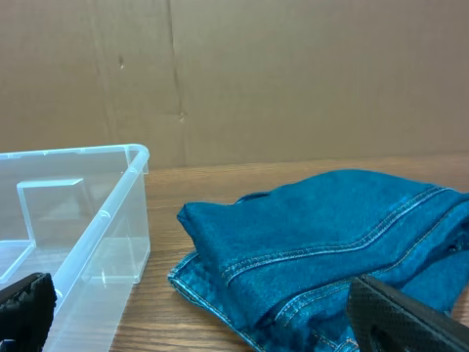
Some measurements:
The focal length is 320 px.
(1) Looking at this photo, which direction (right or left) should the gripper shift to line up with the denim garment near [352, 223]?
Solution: Right.
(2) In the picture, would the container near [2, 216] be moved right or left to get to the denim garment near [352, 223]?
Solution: Right.
